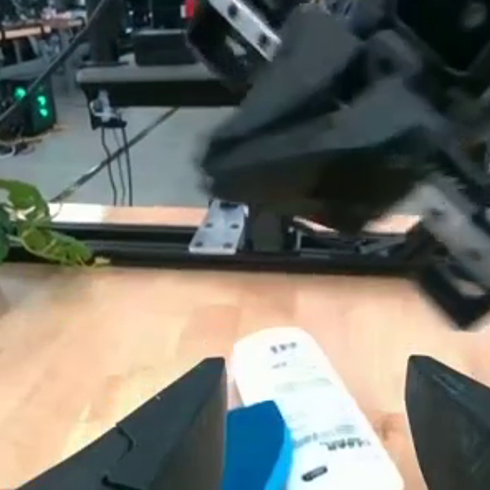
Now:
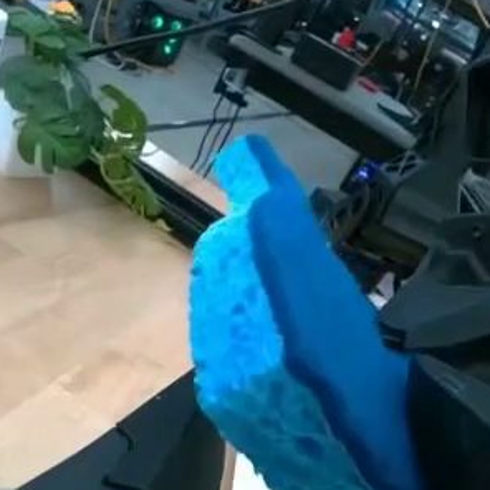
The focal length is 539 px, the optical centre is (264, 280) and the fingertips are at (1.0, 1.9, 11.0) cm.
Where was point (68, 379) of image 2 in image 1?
[87, 415]
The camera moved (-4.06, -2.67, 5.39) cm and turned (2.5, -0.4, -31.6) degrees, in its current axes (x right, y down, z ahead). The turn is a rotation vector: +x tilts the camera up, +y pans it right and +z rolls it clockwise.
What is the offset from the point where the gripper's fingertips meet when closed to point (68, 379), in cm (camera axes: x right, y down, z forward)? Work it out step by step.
Match in image 1: (87, 415)
Lens distortion: small
Corrected for the turn = (87, 415) rotated by (-2.5, 0.4, 31.6) degrees = (39, 326)
Disparity in y = 326 − 379 = -53 px
Pixels from centre = 326 − 280 = 46 px
Depth = (focal length × move down − pixels from centre × move ahead) / disparity = (539 × (-2.67) − 46 × 5.39) / (-53) = (-1439.13 − 247.94) / (-53) = -1687.07 / (-53) = 31.8 cm
Right of the camera = (x − centre x) × depth / focal length = (68 − 264) × 31.8 / 539 = -11.6 cm
Down from the camera = (y − centre y) × depth / focal length = (379 − 280) × 31.8 / 539 = 5.8 cm
Offset = (right, down, depth) − fingertips = (-11.6, 5.8, 31.8) − (1.0, 1.9, 11.0) = (-12.6, 3.9, 20.8) cm
Between the fingers? no
